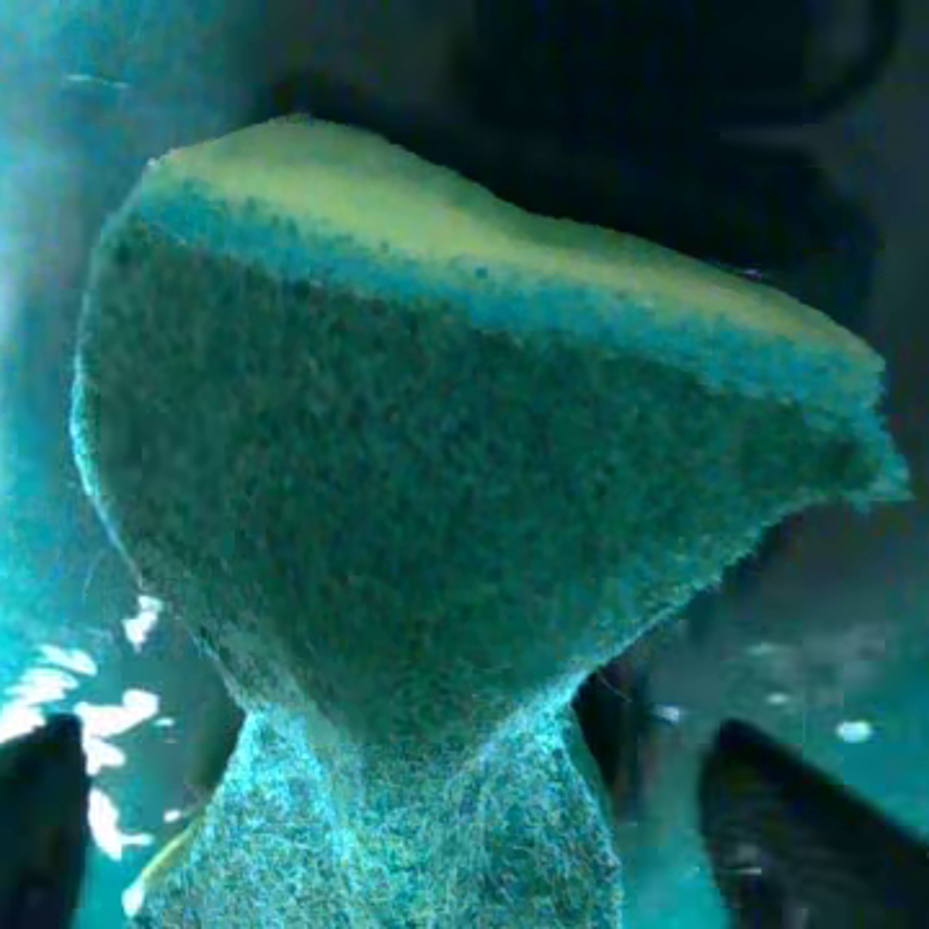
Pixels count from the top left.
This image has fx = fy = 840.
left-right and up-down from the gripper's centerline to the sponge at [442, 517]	0.5 cm right, 4.1 cm up
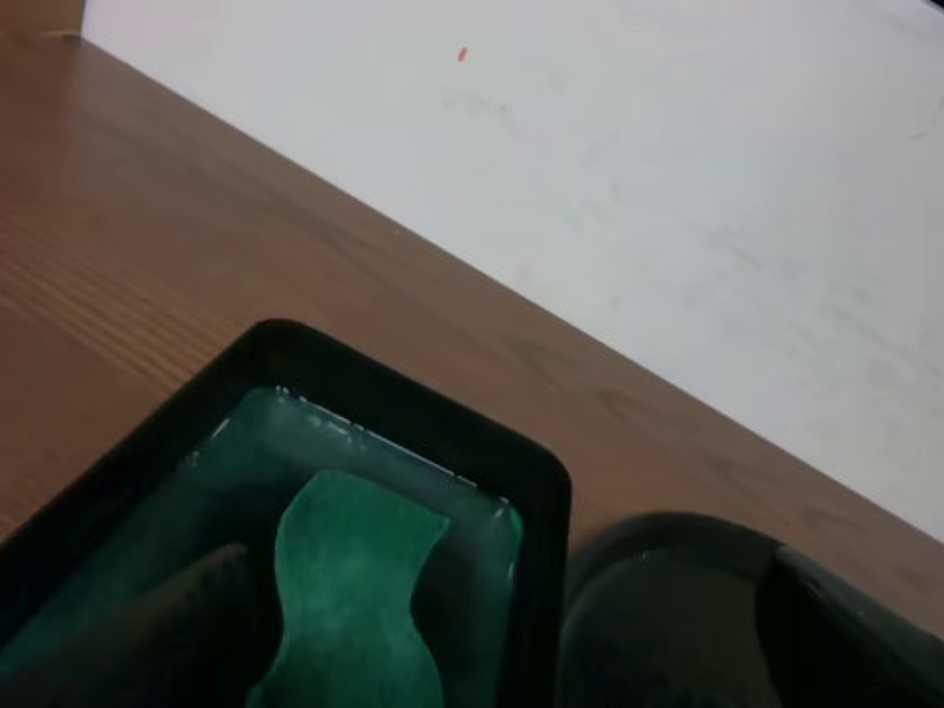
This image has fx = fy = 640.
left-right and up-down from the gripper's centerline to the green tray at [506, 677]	0.0 cm right, 18.3 cm down
